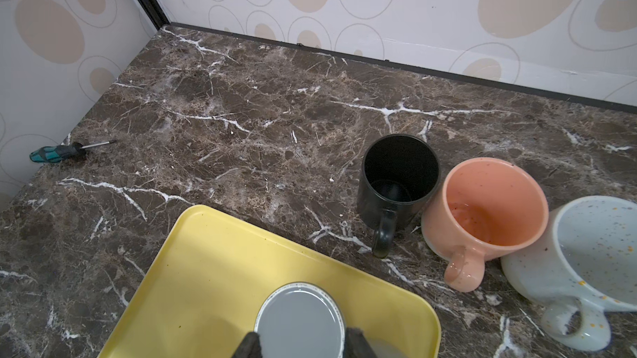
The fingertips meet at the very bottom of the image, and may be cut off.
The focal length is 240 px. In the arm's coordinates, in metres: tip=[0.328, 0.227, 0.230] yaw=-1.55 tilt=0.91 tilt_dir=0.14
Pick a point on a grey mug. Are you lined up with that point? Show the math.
Grey mug: at (300, 356)
Going straight down, the gripper lands at: (321, 333)
Error right in the image ~ -0.018 m
Error up in the image ~ -0.015 m
Image right, in the arm's axes = (cos(yaw), sin(yaw)) = (cos(-1.55), sin(-1.55)) = (0.021, -1.000)
Image up, in the arm's axes = (-sin(yaw), cos(yaw)) = (1.000, 0.021)
Move = error right * image right + error up * image up = -0.018 * (0.021, -1.000) + (-0.015) * (1.000, 0.021) = (-0.015, 0.018) m
Goal = tip + move = (0.328, 0.227) + (-0.015, 0.018) = (0.313, 0.245) m
Length of the move = sqrt((-0.015)**2 + 0.018**2) = 0.023 m
Lined up (within 0.02 m)? 0.023 >= 0.02, so no
